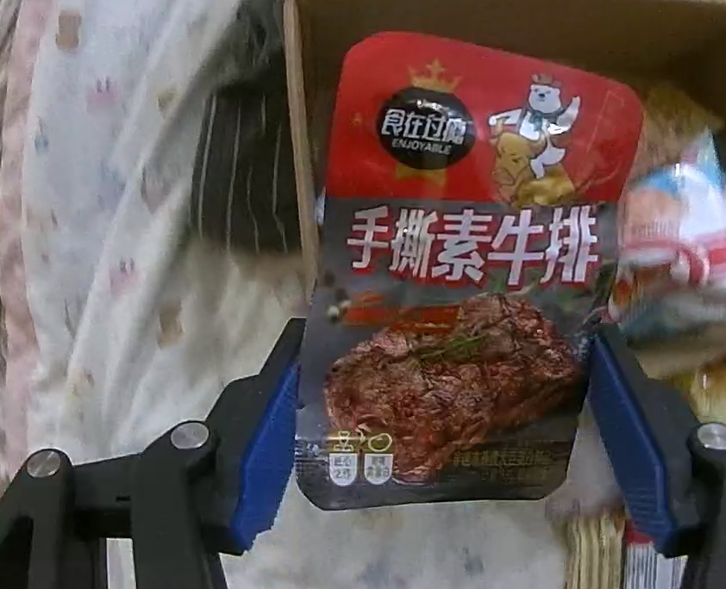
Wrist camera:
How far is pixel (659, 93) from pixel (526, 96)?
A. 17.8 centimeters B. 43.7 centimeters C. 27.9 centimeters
C
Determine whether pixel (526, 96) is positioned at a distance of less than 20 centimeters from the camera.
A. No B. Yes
B
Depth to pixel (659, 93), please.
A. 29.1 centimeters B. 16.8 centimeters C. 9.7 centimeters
A
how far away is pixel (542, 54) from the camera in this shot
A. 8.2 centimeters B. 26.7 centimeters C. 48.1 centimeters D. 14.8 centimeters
B
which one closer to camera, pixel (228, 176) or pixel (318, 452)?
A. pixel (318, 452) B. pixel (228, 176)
A
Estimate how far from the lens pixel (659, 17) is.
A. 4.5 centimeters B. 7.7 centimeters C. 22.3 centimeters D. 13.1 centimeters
C
